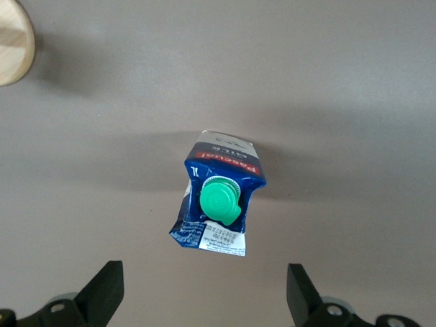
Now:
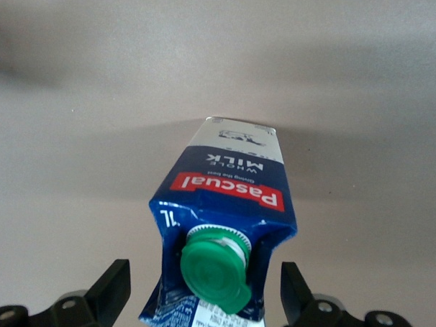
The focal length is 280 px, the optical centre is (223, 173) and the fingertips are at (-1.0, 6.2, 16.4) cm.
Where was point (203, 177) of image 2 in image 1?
[212, 154]
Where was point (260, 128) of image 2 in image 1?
[242, 140]
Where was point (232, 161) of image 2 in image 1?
[228, 151]
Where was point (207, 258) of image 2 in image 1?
[217, 191]
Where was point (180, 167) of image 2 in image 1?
[197, 150]
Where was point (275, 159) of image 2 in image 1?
[253, 155]
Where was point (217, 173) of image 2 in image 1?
[220, 154]
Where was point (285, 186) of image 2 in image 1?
[259, 166]
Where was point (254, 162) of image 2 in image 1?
[241, 154]
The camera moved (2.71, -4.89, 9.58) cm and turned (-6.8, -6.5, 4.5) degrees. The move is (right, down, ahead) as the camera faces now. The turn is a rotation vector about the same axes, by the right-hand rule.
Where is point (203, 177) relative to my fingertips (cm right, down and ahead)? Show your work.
In image 1: (212, 154)
Lens distortion: small
With the camera's turn undone = (212, 154) rotated by (6.8, 6.5, -4.5) degrees = (241, 120)
Parallax in y = 120 - 177 = -57 px
Pixels from centre = 120 - 173 = -53 px
Depth = (focal length * move down - pixels from centre * move ahead) / parallax = (280 * (-4.89) - (-53) * 9.58) / (-57) = (-1369.2 - (-507.74)) / (-57) = -861.46 / (-57) = 15.1 cm
Right of the camera = (x - centre x) * depth / focal length = (203 - 223) * 15.1 / 280 = -1.1 cm
Down from the camera = (y - centre y) * depth / focal length = (177 - 173) * 15.1 / 280 = 0.2 cm
Offset = (right, down, depth) - fingertips = (-1.1, 0.2, 15.1) - (-1.0, 6.2, 16.4) = (-0.1, -6.0, -1.3) cm
Between the fingers? no
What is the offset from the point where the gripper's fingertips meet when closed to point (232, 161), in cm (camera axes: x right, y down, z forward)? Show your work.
In image 1: (228, 151)
Lens distortion: small
With the camera's turn undone = (228, 151) rotated by (6.8, 6.5, -4.5) degrees = (257, 115)
Parallax in y = 115 - 161 = -46 px
Pixels from centre = 115 - 173 = -58 px
Depth = (focal length * move down - pixels from centre * move ahead) / parallax = (280 * (-4.89) - (-58) * 9.58) / (-46) = (-1369.2 - (-555.64)) / (-46) = -813.56 / (-46) = 17.7 cm
Right of the camera = (x - centre x) * depth / focal length = (232 - 223) * 17.7 / 280 = 0.6 cm
Down from the camera = (y - centre y) * depth / focal length = (161 - 173) * 17.7 / 280 = -0.8 cm
Offset = (right, down, depth) - fingertips = (0.6, -0.8, 17.7) - (-1.0, 6.2, 16.4) = (1.6, -7.0, 1.3) cm
Between the fingers? no
